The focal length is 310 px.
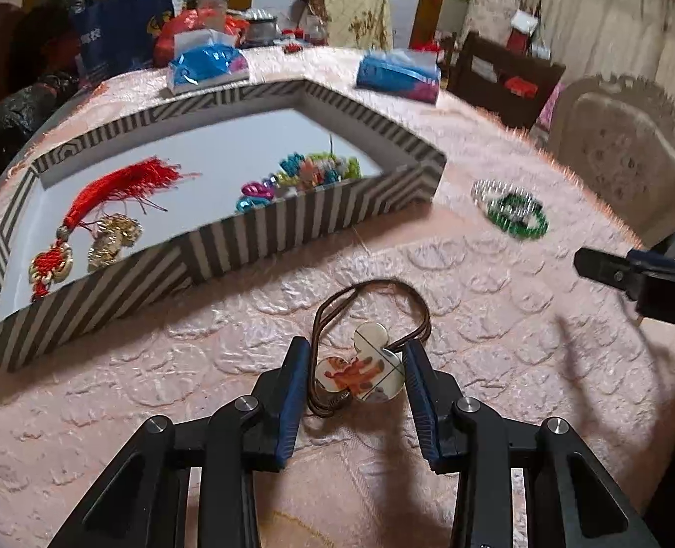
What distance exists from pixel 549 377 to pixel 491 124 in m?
0.423

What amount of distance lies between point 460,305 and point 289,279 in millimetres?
95

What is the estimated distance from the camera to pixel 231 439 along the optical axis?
6.4cm

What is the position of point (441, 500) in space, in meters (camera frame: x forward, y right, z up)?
(0.093, 0.040, -0.091)

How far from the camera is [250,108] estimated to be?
0.300 m

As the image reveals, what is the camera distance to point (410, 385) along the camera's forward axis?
0.102 m

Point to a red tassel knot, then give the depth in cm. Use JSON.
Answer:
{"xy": [97, 190], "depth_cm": 18.6}

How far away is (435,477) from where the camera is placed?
0.100m

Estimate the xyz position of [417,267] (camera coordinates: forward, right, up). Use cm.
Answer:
(17.5, 4.7, 0.4)

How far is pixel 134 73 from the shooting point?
1.674 feet

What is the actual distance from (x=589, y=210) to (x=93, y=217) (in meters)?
0.500

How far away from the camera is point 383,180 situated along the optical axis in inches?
6.82

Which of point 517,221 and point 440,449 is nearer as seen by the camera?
point 440,449

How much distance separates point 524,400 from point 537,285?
0.090 meters

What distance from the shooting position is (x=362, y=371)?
12.0cm

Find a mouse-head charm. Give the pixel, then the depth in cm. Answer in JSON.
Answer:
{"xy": [361, 373], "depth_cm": 12.0}

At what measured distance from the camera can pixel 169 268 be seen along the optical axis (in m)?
0.131

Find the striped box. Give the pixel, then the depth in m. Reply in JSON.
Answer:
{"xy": [270, 238], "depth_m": 0.157}

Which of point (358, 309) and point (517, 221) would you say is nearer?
point (358, 309)
